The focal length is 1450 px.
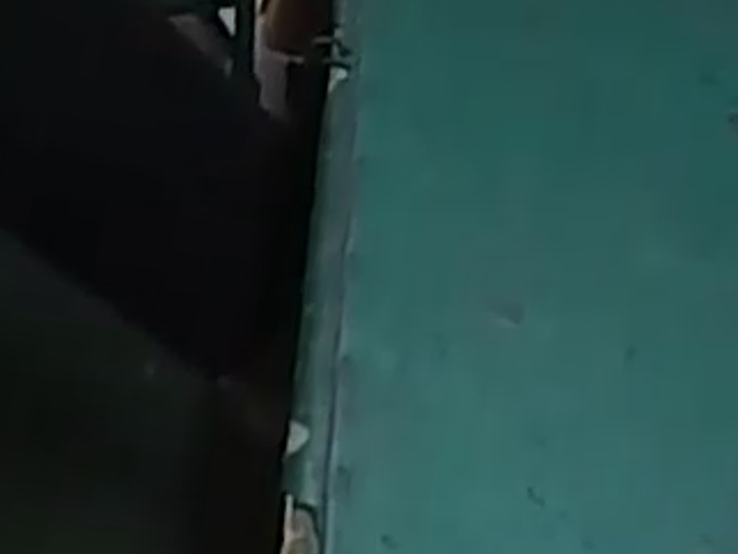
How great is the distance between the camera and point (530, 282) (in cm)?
61.0

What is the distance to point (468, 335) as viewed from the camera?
0.578m

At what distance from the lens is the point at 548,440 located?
543mm

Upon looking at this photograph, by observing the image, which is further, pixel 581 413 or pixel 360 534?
pixel 581 413

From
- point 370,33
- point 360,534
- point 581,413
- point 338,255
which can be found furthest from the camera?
point 370,33

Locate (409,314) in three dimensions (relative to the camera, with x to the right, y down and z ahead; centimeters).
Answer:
(1.6, 1.5, 58.8)

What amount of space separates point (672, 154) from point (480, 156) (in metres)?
0.094

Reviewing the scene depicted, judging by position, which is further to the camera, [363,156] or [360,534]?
[363,156]

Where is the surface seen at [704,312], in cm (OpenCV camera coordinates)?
(13.9, 1.5, 60.2)

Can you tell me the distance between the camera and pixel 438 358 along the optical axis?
0.570m

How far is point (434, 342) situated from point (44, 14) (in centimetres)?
54.5

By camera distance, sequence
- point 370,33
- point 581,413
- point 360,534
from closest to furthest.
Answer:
point 360,534 → point 581,413 → point 370,33

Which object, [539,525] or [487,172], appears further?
[487,172]

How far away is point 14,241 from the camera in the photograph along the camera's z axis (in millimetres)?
1083

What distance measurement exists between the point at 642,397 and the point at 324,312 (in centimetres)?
12.9

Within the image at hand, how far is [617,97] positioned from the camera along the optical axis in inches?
29.09

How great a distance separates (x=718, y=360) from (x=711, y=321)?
0.023 metres

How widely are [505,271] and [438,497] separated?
12.5 centimetres

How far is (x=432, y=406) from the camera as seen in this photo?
551 millimetres

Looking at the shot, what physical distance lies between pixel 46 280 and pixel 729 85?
22.70 inches

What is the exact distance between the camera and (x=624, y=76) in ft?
2.464

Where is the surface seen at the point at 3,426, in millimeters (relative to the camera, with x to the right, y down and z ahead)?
(-325, 133, 1314)

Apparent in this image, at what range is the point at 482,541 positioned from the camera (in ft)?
1.659
